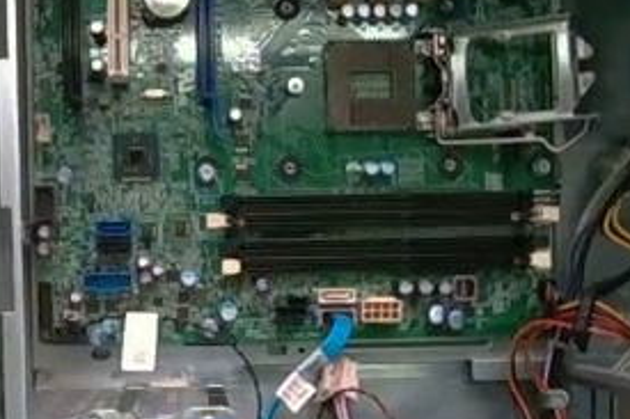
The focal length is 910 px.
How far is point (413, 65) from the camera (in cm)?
41.8
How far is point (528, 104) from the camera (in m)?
0.42
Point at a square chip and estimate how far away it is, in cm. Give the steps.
Position in the image: (369, 74)
Endpoints: (327, 87), (416, 84)
Size in the image = sqrt((416 - 327)**2 + (87 - 84)**2) = 89 px
True size ~ 4.1 cm
Distance = focal length * true size / size in the image = 910 * 4.1 / 89 = 41.9 cm
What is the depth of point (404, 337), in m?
0.42
